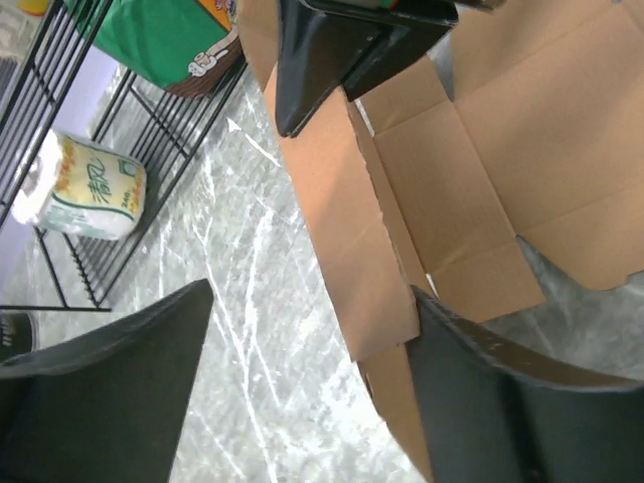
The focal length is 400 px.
> Which way is the box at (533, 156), left or right of the gripper jaws?
(A) right
(B) left
(A) right
> The box — depth?
(A) 0.44 metres
(B) 0.24 metres
(B) 0.24 metres
